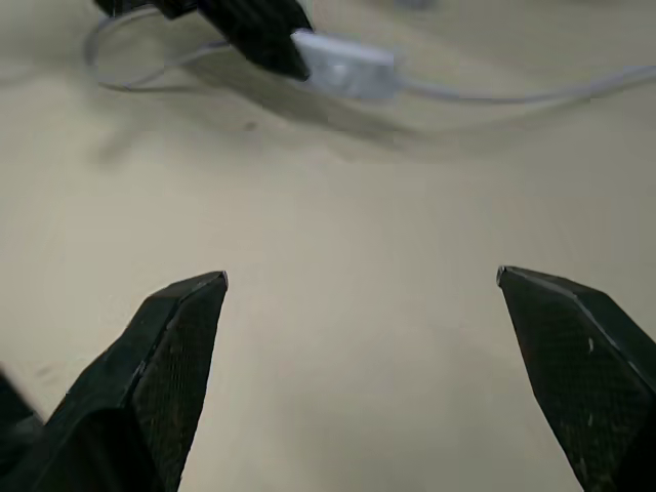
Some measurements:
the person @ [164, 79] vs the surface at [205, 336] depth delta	can't see any person
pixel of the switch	[343, 63]
